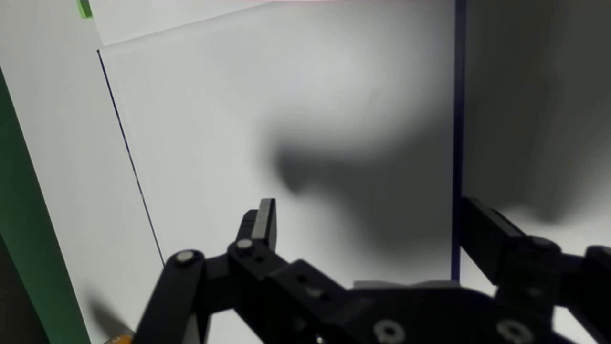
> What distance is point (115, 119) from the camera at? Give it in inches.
11.4in.
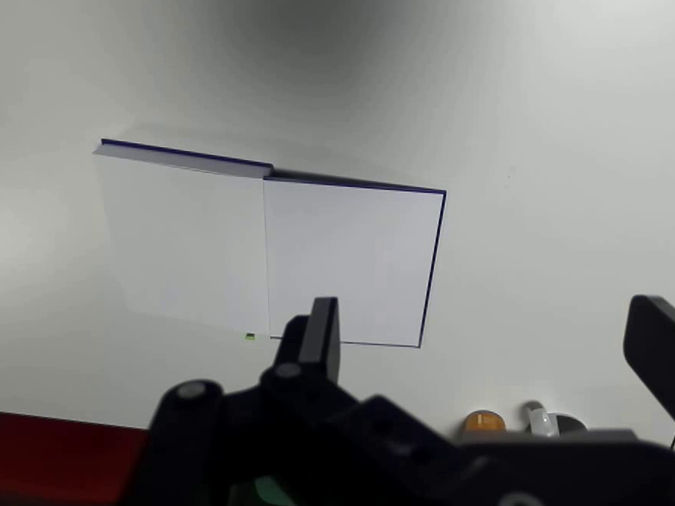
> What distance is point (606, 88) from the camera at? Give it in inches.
19.1in.
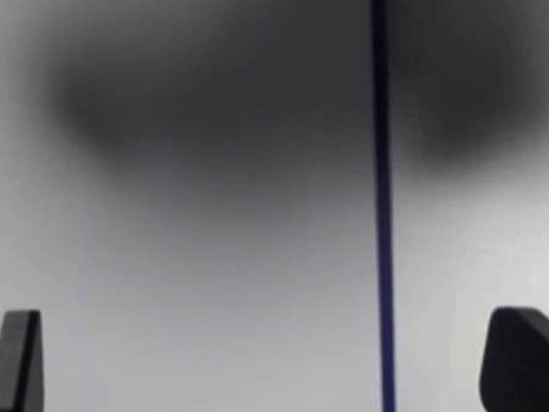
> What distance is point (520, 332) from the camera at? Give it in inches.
6.3in.
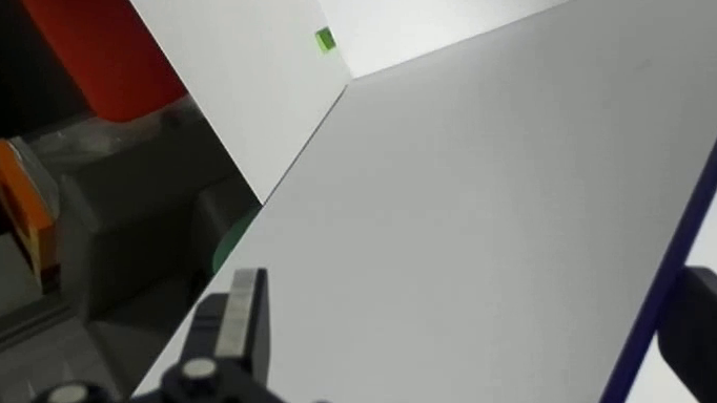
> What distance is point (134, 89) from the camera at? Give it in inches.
30.9in.
